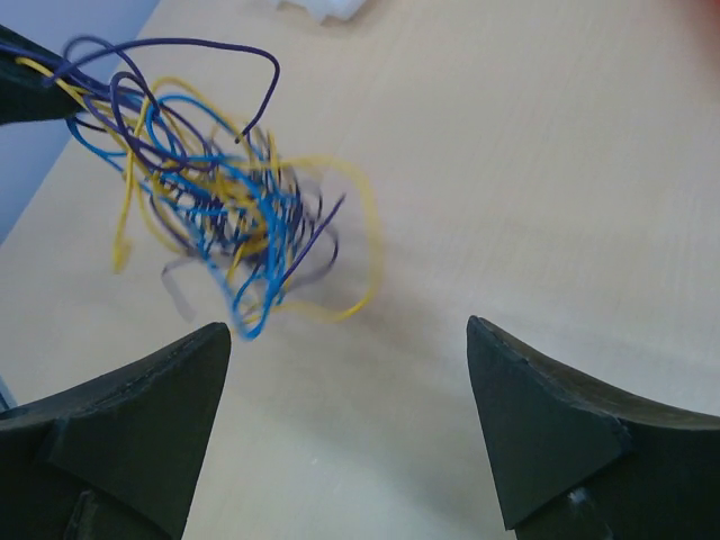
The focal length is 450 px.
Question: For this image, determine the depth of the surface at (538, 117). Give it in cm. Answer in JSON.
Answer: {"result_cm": 24.2}

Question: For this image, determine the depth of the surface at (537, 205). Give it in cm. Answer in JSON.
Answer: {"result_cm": 22.2}

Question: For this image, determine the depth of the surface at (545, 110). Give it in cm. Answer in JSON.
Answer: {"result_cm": 24.2}

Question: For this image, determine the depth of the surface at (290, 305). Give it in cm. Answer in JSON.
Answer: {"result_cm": 28.0}

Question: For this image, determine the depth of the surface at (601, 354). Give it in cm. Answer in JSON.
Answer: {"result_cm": 18.1}

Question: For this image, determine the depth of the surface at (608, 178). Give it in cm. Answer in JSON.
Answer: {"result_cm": 20.9}

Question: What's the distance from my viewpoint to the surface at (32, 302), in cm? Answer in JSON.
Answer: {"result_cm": 46.9}

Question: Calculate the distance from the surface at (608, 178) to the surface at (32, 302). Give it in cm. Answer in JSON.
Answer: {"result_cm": 54.2}

